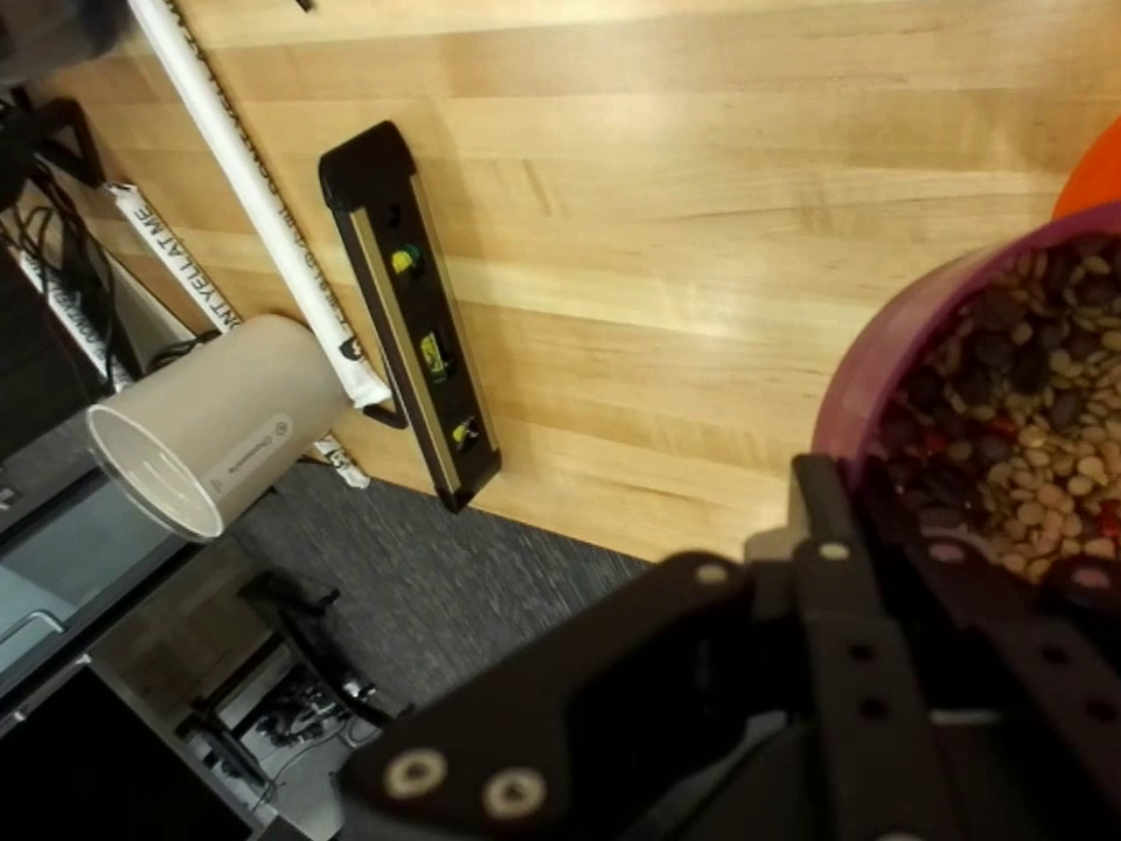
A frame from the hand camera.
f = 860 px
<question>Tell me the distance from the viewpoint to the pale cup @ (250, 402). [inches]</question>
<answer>19.9 inches.</answer>
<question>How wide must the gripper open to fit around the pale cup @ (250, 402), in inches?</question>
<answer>3.6 inches.</answer>
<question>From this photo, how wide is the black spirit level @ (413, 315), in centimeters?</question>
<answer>4.3 centimeters.</answer>
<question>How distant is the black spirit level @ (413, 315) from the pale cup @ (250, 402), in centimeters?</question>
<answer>14.7 centimeters.</answer>
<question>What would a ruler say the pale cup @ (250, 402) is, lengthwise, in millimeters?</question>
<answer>142 millimeters.</answer>
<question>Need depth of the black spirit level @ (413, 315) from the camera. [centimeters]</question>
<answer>43.1 centimeters.</answer>
